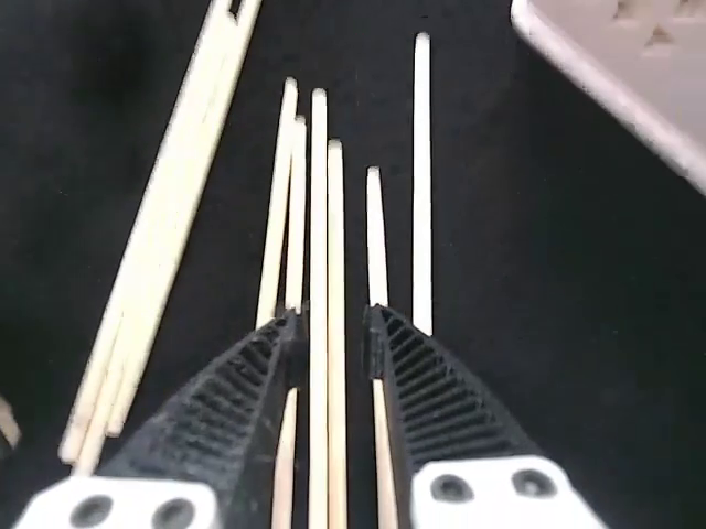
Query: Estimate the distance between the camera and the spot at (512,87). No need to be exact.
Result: ~20 cm
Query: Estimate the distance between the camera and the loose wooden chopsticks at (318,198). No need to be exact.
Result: ~19 cm
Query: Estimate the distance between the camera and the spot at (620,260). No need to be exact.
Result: ~18 cm
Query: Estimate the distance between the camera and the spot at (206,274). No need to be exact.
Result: ~18 cm
